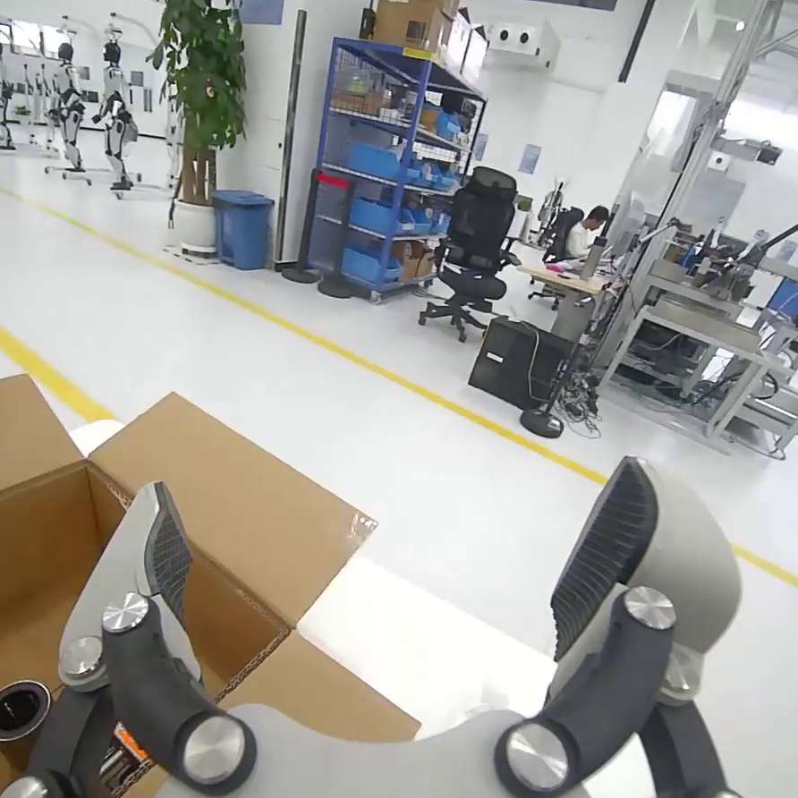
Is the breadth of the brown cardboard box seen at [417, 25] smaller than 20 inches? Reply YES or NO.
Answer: YES
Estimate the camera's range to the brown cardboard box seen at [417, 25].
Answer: Seen from the camera, the brown cardboard box seen at [417, 25] lies at a depth of 99.4 inches.
